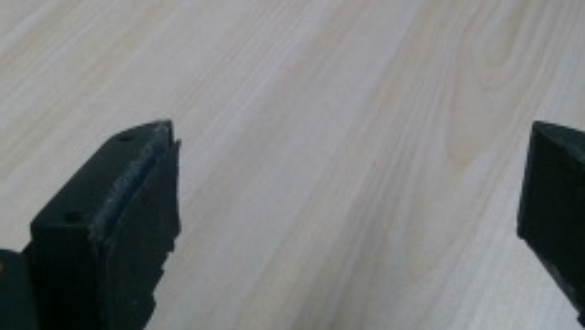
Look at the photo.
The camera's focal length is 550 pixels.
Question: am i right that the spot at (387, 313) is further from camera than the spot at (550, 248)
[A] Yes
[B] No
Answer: A

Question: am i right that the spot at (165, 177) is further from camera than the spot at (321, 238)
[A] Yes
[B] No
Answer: B

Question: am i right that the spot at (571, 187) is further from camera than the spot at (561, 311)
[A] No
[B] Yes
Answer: A

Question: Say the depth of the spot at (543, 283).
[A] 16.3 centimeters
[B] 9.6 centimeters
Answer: A

